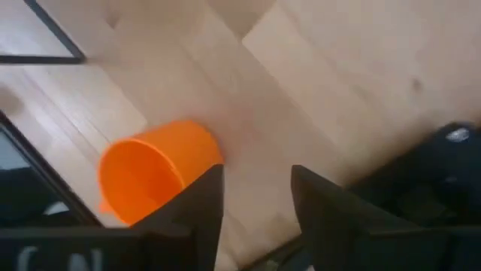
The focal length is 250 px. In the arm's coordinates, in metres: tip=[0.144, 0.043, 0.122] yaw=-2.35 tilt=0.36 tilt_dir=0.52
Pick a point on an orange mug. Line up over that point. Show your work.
Orange mug: pixel (154, 177)
Spot straight below the gripper: (299, 119)
Offset right in the image ≈ -0.148 m
Offset up in the image ≈ -0.068 m
Image right, in the arm's axes = (cos(yaw), sin(yaw)) = (cos(-2.35), sin(-2.35)) = (-0.703, -0.711)
Image up, in the arm's axes = (-sin(yaw), cos(yaw)) = (0.711, -0.703)
Move = offset right × image right + offset up × image up = -0.148 × (-0.703, -0.711) + (-0.068) × (0.711, -0.703) = (0.056, 0.153) m
New position = tip + move = (0.144, 0.043) + (0.056, 0.153) = (0.200, 0.196) m
Distance to move = √(0.056² + 0.153²) = 0.163 m
Lined up already (within 0.02 m)? 0.163 ≥ 0.02, so no
